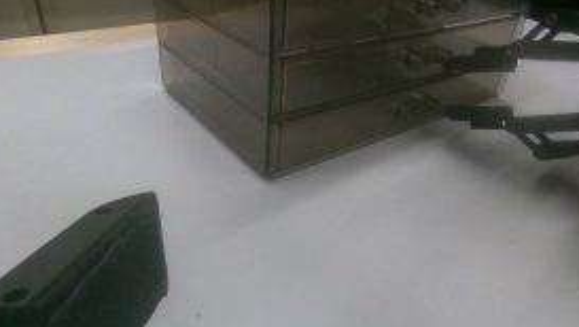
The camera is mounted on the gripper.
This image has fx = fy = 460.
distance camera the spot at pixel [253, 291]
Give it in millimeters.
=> Roughly 191 millimeters from the viewpoint.
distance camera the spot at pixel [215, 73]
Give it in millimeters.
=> Roughly 265 millimeters from the viewpoint.
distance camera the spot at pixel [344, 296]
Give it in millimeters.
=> Roughly 191 millimeters from the viewpoint.
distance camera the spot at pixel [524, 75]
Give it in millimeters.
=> Roughly 417 millimeters from the viewpoint.
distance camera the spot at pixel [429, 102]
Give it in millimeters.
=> Roughly 311 millimeters from the viewpoint.
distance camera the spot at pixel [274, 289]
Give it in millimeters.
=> Roughly 192 millimeters from the viewpoint.
